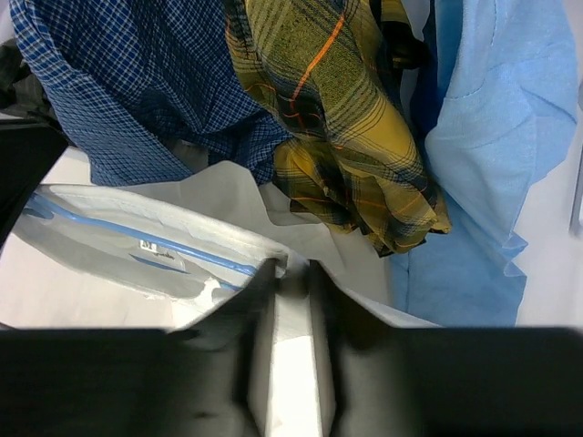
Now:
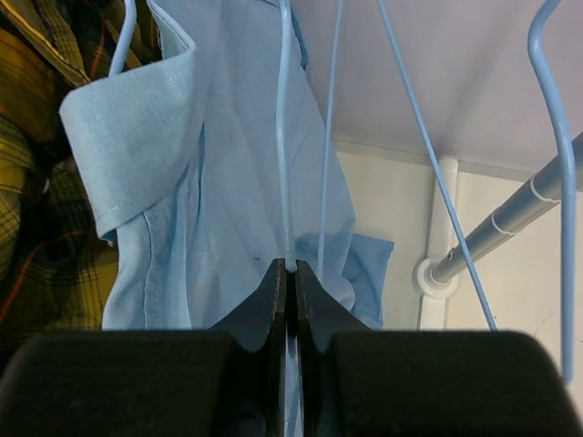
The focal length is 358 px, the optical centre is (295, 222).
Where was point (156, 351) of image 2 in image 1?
on the gripper
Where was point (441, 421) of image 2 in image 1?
on the gripper
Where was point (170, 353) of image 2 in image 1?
on the gripper
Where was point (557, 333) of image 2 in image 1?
out of view
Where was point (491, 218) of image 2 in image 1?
out of view
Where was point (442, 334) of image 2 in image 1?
on the gripper
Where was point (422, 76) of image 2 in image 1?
out of view
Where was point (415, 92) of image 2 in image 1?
out of view
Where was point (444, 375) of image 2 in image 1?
on the gripper
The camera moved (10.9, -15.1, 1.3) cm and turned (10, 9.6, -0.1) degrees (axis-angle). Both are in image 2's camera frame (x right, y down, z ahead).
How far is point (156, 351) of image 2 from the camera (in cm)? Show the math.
Match in image 1: it moves with the camera, so can't triangulate
Depth: about 3.3 cm
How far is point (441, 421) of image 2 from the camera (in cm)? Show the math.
Match in image 1: it moves with the camera, so can't triangulate
Depth: about 2.9 cm
